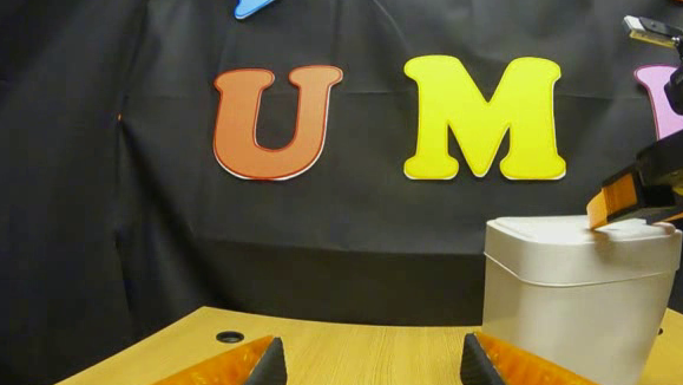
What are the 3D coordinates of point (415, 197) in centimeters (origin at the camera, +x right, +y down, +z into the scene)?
(15.8, 1.3, 79.4)

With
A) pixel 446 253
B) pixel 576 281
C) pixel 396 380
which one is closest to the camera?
pixel 576 281

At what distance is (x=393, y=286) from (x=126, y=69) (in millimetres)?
1008

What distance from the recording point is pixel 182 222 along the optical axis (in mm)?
912

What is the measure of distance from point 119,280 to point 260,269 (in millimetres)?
457

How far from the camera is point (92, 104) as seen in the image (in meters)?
0.850

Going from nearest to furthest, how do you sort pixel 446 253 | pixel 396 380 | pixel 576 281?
pixel 576 281 < pixel 396 380 < pixel 446 253

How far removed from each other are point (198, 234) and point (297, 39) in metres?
0.612

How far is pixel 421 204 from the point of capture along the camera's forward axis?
789mm

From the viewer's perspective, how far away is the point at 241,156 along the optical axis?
895 mm

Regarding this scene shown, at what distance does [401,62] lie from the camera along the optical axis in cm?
81.7

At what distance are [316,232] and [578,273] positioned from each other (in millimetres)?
617

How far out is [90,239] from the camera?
846 mm

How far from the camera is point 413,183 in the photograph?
0.798 meters

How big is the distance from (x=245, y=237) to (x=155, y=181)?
323mm

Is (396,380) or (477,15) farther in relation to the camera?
(477,15)

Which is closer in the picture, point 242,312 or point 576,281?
point 576,281

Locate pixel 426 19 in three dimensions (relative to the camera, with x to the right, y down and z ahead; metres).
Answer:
(0.196, -0.478, 0.812)

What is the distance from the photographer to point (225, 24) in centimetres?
95.3

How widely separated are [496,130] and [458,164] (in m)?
0.121

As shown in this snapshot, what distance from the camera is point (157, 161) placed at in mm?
933

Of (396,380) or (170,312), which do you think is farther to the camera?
(170,312)

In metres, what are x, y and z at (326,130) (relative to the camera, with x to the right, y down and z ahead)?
(-0.037, -0.160, 0.852)
